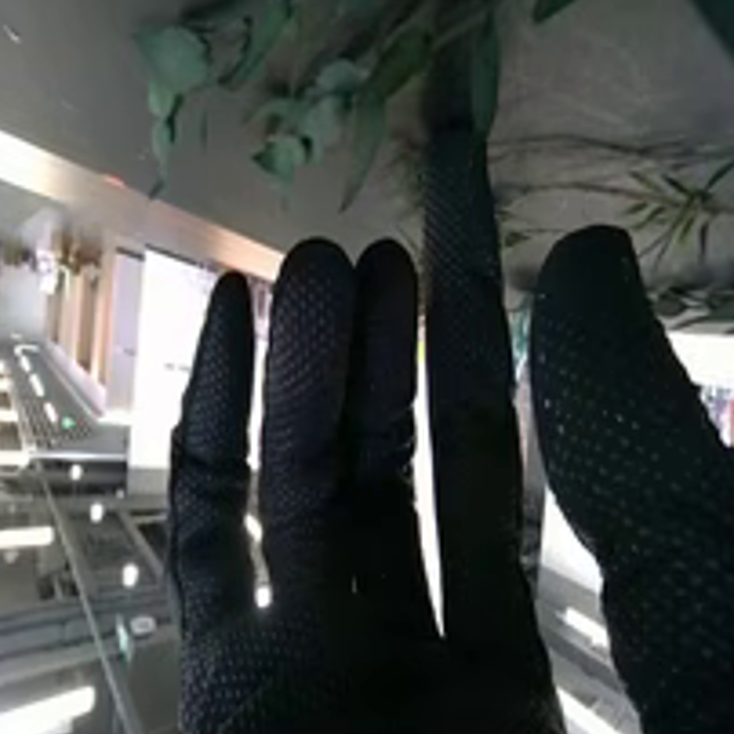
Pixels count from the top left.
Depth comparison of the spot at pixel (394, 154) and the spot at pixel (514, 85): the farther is the spot at pixel (394, 154).
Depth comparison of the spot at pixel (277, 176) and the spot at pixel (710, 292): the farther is the spot at pixel (710, 292).
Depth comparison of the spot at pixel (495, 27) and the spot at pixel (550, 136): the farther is the spot at pixel (550, 136).
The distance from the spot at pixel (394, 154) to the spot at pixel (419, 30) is 6.7 centimetres.
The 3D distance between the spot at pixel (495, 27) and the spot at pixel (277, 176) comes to 9.4 centimetres.
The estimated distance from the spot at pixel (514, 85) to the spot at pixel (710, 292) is 17.3 centimetres.
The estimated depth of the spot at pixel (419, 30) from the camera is 9.4 centimetres.
